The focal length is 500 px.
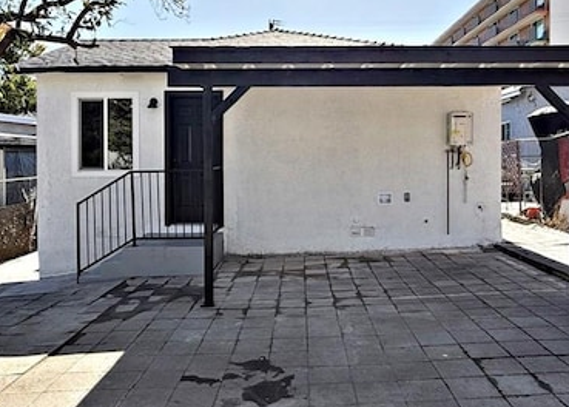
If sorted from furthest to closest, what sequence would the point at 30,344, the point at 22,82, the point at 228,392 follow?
1. the point at 22,82
2. the point at 30,344
3. the point at 228,392

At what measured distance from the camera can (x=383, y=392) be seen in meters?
3.32

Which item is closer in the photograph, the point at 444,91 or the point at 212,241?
the point at 212,241

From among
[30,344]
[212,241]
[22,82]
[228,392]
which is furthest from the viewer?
[22,82]

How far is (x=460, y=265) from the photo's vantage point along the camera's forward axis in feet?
22.5

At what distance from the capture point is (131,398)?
3419mm

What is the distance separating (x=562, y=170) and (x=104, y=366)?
349 inches

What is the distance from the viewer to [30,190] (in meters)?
11.0

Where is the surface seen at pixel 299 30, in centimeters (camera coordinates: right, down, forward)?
(32, -356, 1005)

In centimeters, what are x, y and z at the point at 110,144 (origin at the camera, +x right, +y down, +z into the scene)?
(-266, -93, 785)

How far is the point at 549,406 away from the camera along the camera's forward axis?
3.04 meters

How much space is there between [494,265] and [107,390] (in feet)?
17.0

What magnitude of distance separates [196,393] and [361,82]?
3563 millimetres

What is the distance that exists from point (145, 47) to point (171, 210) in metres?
3.16

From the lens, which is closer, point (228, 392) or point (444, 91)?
point (228, 392)

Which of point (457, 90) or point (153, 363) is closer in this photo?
point (153, 363)

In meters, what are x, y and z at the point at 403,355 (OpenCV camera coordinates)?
(0.92, 1.16, 3.92)

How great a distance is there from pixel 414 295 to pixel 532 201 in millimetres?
8376

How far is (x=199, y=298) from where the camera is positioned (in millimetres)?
5814

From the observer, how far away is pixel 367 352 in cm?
402

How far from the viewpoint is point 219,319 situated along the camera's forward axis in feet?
16.4

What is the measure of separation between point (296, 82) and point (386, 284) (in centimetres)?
261

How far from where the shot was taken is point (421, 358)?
3848 mm
